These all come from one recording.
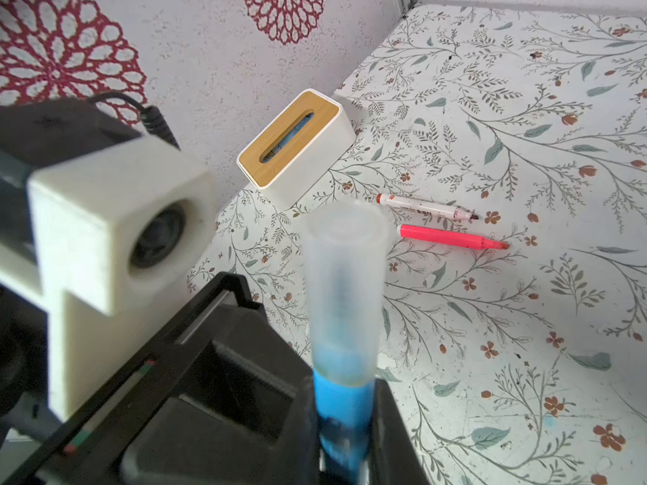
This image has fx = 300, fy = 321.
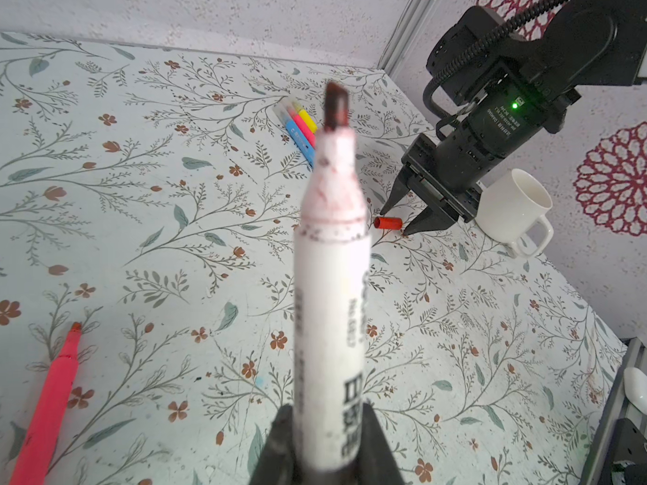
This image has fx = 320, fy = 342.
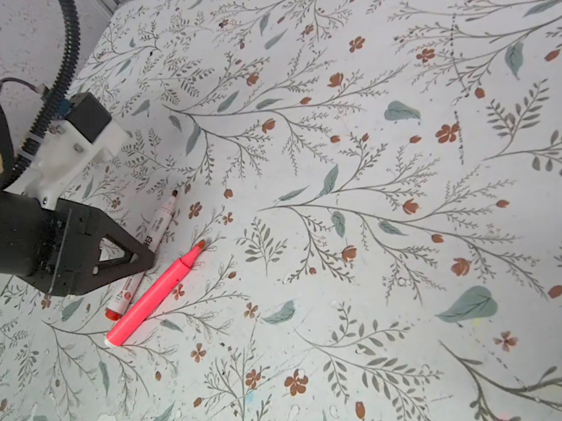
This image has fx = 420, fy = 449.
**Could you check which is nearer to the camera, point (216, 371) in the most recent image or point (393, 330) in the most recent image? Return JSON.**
{"answer": "point (393, 330) in the most recent image"}

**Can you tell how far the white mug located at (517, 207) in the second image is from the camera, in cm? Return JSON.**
{"answer_cm": 48.6}

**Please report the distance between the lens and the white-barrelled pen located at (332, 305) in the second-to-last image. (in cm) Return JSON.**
{"answer_cm": 6.2}

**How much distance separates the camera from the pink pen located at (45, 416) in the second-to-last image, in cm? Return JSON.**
{"answer_cm": 19.8}

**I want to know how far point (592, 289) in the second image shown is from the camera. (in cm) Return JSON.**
{"answer_cm": 58.5}

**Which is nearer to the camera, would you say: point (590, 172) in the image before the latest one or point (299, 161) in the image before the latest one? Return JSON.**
{"answer": "point (299, 161) in the image before the latest one"}

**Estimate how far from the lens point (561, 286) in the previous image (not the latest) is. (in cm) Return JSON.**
{"answer_cm": 55.1}

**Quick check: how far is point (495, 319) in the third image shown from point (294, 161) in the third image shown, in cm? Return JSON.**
{"answer_cm": 20.5}

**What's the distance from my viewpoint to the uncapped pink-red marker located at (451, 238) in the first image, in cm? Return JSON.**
{"answer_cm": 32.3}

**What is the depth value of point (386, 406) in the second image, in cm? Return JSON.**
{"answer_cm": 30.0}

